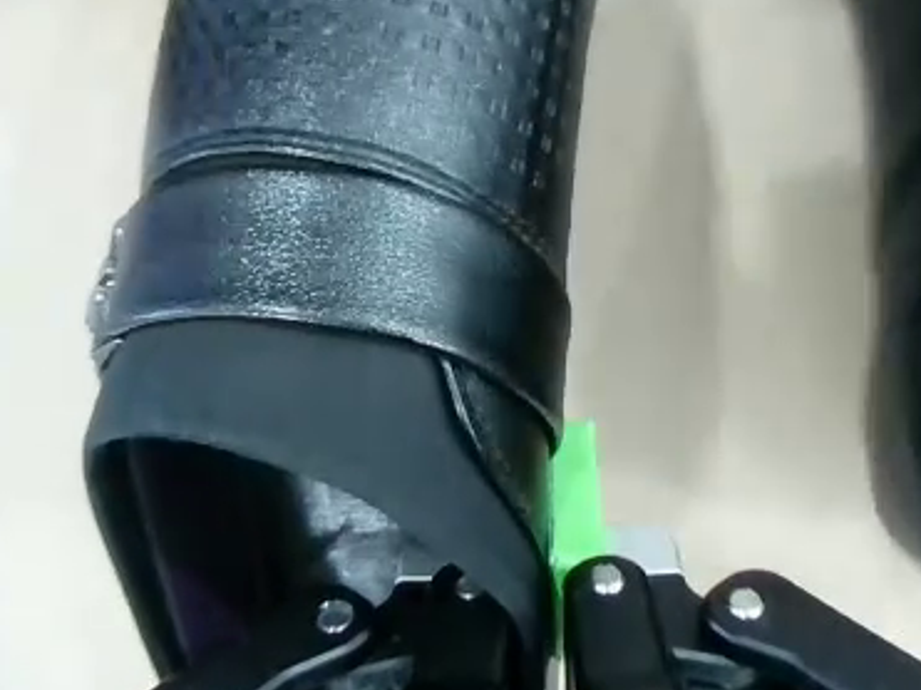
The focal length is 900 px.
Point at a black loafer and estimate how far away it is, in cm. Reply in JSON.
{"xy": [336, 313], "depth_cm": 10.2}
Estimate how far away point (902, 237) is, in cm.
16.6
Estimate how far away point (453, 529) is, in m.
0.099
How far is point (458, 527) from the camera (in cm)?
9.9
